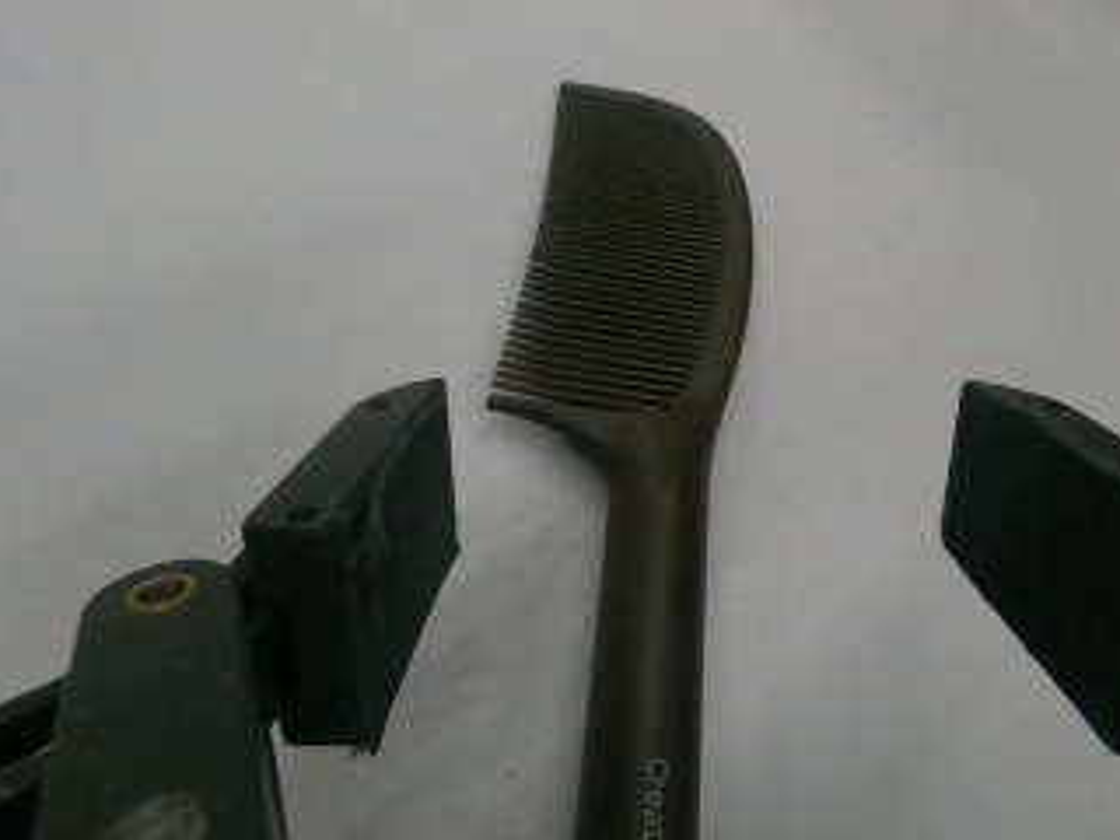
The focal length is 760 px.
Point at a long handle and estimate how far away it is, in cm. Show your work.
Location: (642, 754)
Opposite edges: (598, 653), (703, 656)
Size in the image = sqrt((703 - 598)**2 + (656 - 653)**2) = 105 px
True size ~ 1.8 cm
Distance = focal length * true size / size in the image = 760 * 1.8 / 105 = 13.0 cm
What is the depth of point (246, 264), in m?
0.157
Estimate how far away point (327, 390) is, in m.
0.149
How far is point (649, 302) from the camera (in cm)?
17.4
